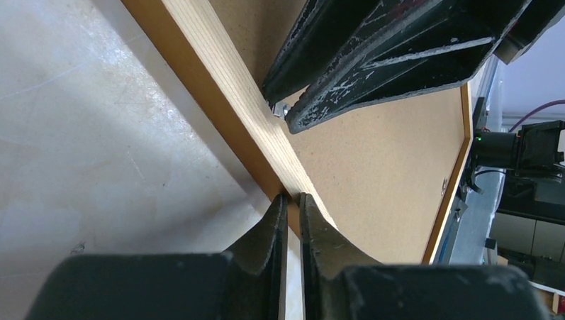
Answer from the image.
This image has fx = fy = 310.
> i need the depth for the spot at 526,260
349.3 centimetres
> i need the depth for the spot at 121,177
10.6 centimetres
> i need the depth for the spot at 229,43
10.8 centimetres
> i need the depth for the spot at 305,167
17.1 centimetres
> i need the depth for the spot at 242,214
15.0 centimetres
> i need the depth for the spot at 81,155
9.6 centimetres
